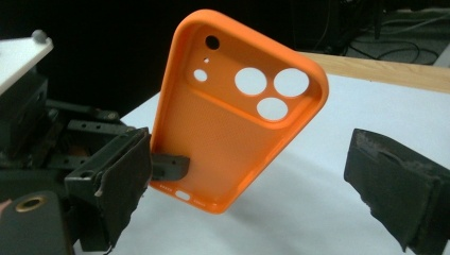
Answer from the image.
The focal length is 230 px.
1. How wide is the orange case at [218, 126] from the gripper's point of view?
[A] 35 mm [B] 76 mm
B
2. Tell me how far into the scene the orange case at [218, 126] sits, measured from the camera.
[A] 203 mm [B] 144 mm
B
